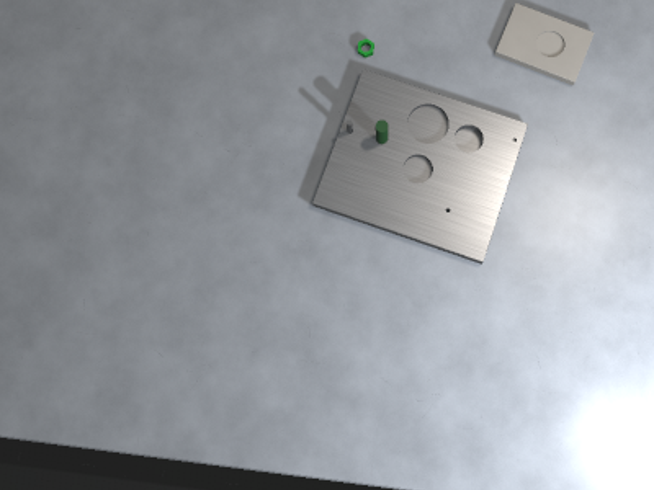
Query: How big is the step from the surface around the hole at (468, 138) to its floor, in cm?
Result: 1.5
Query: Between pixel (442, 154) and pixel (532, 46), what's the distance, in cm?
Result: 17.5
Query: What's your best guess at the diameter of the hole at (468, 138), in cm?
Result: 3.4
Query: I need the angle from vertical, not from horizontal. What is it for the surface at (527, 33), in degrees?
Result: 89
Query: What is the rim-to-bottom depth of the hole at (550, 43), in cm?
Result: 0.4
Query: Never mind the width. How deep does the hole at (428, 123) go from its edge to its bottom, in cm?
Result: 0.9
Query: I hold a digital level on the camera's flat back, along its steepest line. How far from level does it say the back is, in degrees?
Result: 10
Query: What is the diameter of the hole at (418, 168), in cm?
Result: 3.5
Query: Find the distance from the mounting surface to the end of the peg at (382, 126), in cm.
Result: 4.9
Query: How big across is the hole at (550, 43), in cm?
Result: 3.4
